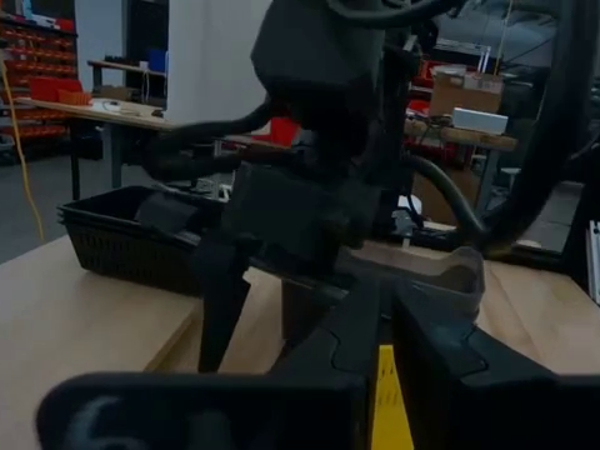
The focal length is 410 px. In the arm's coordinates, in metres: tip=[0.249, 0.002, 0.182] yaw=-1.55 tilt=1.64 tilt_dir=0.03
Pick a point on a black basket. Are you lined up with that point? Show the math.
Black basket: pixel (128, 251)
Going straight down, the gripper lands: below the picture
Error right in the picture ≈ -0.212 m
Error up in the picture ≈ 0.265 m
Picture right, in the arm's axes = (cos(yaw), sin(yaw)) = (cos(-1.55), sin(-1.55)) = (0.021, -1.000)
Picture up, in the arm's axes = (-sin(yaw), cos(yaw)) = (1.000, 0.021)
Move = error right · picture right + error up · picture up = -0.212 · (0.021, -1.000) + 0.265 · (1.000, 0.021) = (0.261, 0.218) m
New position = tip + move = (0.249, 0.002) + (0.261, 0.218) = (0.510, 0.220) m
Distance to move = √(0.261² + 0.218²) = 0.340 m
Lined up (within 0.02 m)? 0.340 ≥ 0.02, so no
